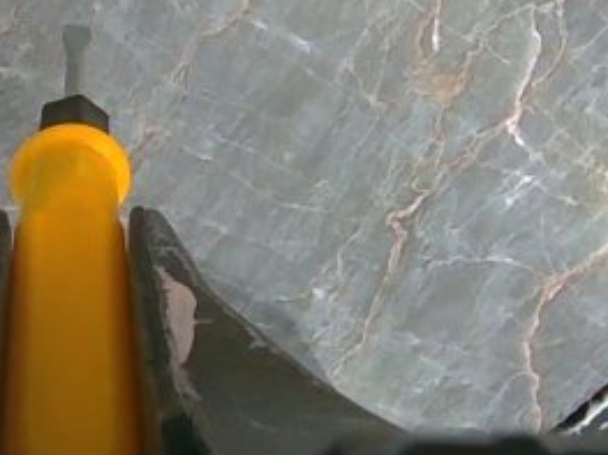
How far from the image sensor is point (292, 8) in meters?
0.298

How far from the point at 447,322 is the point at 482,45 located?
97mm

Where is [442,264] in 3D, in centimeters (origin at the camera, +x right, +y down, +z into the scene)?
(4.4, 1.1, 35.4)

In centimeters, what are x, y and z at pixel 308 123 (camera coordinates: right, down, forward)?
(0.1, -3.3, 31.6)

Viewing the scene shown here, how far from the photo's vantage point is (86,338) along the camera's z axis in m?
0.114

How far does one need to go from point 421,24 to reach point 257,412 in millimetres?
249

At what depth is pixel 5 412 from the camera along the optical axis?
0.327ft

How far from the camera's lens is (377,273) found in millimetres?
347

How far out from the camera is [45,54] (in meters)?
0.278

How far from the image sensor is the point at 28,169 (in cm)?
15.1

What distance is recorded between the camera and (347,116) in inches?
12.58

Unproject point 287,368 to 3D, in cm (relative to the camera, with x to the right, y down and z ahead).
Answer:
(-0.2, 1.2, 9.2)

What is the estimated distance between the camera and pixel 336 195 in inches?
12.99

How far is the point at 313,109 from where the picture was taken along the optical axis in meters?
0.315

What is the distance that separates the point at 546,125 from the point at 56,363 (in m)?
0.261

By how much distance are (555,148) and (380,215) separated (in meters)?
0.062

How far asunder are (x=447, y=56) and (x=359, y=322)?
94 mm
